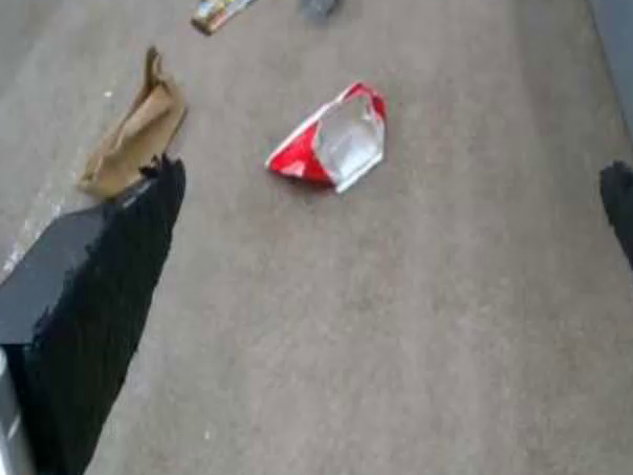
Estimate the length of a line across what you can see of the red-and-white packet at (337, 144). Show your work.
True span ≈ 13.9 cm
Edge pixels: (296, 179), (385, 105)
Span in pixels = √((385 - 296)² + (179 - 105)²) = 116 px
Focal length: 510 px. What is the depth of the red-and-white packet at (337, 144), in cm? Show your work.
Distance from the camera = focal length · true span / span in pixels = 510 · 13.9 / 116 = 61.1 cm
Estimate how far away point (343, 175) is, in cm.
61.7
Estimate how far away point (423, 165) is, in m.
0.632
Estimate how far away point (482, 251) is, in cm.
55.6
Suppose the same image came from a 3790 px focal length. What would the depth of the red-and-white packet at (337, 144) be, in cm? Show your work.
Distance from the camera = focal length · true span / span in pixels = 3790 · 13.9 / 116 = 454.1 cm
